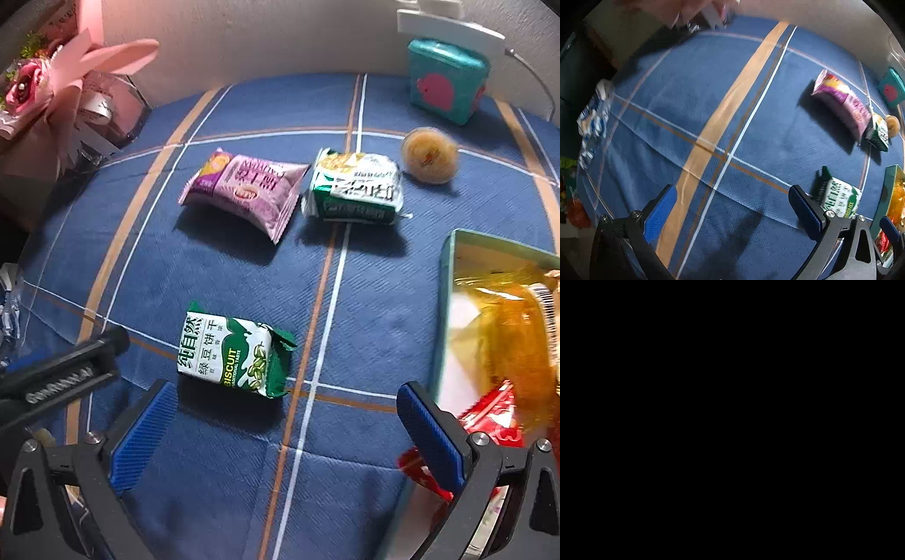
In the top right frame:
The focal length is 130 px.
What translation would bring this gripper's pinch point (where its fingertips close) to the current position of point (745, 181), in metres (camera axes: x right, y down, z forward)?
(0.016, 0.002, 0.009)

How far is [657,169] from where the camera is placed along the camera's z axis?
0.155m

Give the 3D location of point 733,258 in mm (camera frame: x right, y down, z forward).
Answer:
(3, 135, 119)

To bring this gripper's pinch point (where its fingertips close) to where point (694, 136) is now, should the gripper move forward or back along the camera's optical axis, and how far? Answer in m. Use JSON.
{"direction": "forward", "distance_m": 0.029}

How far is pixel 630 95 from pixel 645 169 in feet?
0.560

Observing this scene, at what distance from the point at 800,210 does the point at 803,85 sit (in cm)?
16.7

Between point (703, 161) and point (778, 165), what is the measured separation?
85 millimetres

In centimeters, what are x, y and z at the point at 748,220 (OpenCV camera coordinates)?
(2.0, 8.0, 13.0)

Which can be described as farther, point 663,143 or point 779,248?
point 663,143

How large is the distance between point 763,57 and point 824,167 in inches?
7.55

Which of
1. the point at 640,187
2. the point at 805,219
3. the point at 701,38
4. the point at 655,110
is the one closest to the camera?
the point at 805,219

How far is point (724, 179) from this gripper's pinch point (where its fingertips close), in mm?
15

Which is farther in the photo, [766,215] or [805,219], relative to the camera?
[766,215]

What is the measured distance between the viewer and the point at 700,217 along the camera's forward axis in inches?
5.36

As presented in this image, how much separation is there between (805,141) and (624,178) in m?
0.269

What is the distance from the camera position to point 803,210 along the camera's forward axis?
0.248 ft

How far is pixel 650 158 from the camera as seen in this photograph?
0.161 metres

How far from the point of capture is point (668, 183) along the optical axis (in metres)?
0.150

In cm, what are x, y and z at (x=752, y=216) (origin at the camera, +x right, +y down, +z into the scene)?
(2.3, 7.5, 13.0)

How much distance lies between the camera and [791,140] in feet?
0.473

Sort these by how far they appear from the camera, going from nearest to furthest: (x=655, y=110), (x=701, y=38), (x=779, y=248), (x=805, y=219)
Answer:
1. (x=805, y=219)
2. (x=779, y=248)
3. (x=655, y=110)
4. (x=701, y=38)

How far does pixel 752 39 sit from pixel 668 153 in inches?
10.12

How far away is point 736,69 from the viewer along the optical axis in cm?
17.8

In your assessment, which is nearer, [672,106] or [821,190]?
[821,190]

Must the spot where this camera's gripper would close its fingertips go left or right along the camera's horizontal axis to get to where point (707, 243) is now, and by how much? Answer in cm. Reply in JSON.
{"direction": "left", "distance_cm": 2.8}

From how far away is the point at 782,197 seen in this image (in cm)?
13.1

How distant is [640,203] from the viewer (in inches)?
5.78
